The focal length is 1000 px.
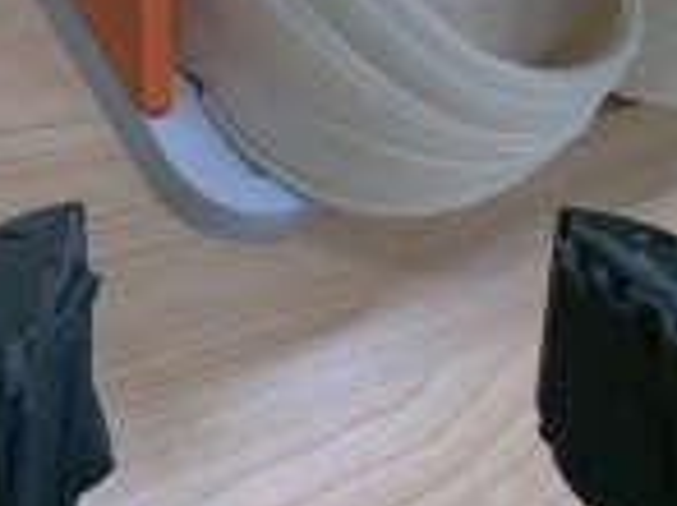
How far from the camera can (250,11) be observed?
19.7 centimetres

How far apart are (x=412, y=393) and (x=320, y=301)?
0.094 ft

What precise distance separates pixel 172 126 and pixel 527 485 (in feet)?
0.364

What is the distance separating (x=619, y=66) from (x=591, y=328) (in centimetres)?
11.8

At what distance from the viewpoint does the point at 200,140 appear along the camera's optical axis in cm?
21.5

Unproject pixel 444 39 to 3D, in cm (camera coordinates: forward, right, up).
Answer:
(18.6, 1.9, 3.9)

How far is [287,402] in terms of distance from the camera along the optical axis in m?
0.208

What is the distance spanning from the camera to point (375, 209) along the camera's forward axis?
0.706 ft

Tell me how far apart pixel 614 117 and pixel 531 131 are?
11.2 cm

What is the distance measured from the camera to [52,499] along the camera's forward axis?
8.4 centimetres

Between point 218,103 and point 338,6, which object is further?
point 218,103

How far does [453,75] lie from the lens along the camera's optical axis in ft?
0.618

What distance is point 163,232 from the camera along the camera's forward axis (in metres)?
0.213

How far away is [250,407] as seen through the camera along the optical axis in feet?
0.667

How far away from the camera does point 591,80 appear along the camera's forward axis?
0.201 metres

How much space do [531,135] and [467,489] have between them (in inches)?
3.02

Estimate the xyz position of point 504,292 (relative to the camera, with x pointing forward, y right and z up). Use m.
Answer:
(0.251, 0.040, -0.010)

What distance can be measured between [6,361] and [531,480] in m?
0.174

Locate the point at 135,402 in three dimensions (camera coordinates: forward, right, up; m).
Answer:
(0.192, -0.040, -0.029)
